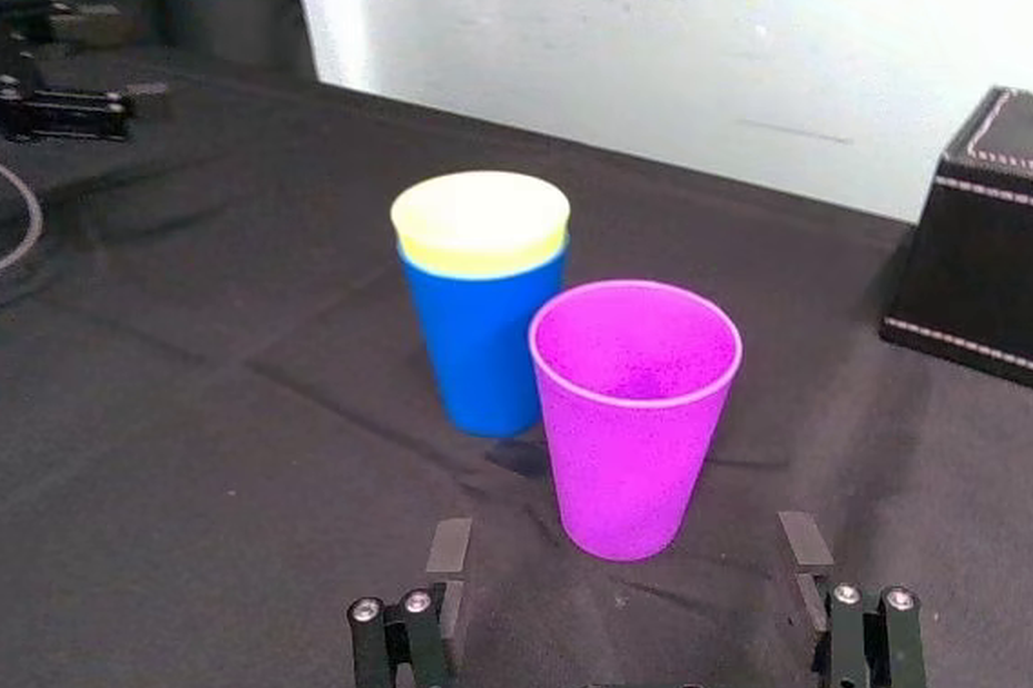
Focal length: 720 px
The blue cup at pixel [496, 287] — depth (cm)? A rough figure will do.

25 centimetres.

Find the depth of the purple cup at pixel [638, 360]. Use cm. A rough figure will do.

25 centimetres.

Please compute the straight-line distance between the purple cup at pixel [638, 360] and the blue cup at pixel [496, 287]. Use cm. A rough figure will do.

6 centimetres.

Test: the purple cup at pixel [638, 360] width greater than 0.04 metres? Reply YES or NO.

YES.

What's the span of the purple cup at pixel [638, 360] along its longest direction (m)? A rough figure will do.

0.09 metres.

